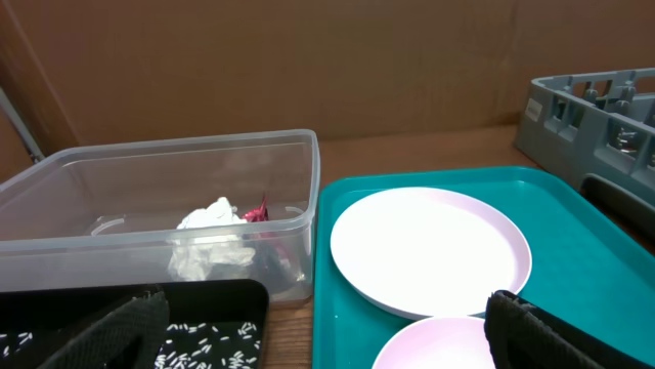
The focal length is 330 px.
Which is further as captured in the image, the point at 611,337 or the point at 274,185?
the point at 274,185

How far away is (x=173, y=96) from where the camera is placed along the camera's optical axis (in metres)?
0.60

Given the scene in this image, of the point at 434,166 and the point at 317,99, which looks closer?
the point at 434,166

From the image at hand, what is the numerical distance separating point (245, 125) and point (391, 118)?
270 mm

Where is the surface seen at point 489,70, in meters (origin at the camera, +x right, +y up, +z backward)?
(0.275, 0.197, -0.563)

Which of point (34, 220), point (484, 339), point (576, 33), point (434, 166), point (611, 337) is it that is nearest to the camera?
point (484, 339)

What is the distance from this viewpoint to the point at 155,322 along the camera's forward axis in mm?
88

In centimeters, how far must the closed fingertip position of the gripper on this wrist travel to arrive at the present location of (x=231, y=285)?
19.1

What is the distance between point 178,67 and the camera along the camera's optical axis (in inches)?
22.39

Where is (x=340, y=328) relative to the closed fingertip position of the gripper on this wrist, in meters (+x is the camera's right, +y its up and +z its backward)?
(0.011, -0.084, -0.178)

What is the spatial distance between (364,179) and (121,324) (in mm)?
390

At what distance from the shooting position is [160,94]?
596 mm

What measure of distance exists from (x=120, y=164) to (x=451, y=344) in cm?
41.0

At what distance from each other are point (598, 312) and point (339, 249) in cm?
22.1

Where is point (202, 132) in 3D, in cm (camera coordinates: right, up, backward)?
(-24.1, 10.1, -63.1)

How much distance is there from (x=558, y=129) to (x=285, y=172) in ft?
1.22

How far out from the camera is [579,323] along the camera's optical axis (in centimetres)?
25.9

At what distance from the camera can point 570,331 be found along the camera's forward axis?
0.223ft

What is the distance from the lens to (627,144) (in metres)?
0.35

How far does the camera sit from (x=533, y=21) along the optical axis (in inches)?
20.68

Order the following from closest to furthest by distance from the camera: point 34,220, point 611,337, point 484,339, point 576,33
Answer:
point 484,339, point 611,337, point 34,220, point 576,33

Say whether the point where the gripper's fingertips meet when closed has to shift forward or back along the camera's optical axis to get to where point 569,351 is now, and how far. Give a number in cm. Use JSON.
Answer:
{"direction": "back", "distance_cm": 3.1}

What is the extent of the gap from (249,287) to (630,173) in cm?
40.0

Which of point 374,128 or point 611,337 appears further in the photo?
point 374,128

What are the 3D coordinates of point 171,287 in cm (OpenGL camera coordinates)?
(-12.8, -8.2, -26.9)

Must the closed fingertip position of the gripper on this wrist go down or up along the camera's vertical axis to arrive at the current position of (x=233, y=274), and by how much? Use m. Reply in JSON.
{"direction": "down", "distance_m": 0.038}

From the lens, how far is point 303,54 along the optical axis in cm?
55.0
